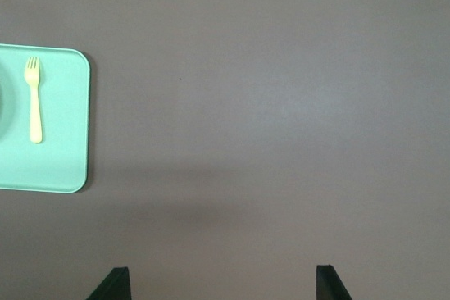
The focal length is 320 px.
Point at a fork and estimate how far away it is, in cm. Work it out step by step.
Position in the image: (34, 98)
Opposite edges: (31, 56), (34, 142)
Size in pixels = √((34 - 31)² + (142 - 56)²) = 86 px
Actual size ≈ 15.8 cm
Depth = focal length × actual size / size in pixels = 320 × 15.8 / 86 = 58.8 cm
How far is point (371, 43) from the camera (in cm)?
58.2
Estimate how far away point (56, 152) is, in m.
0.592
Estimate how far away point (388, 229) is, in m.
0.610
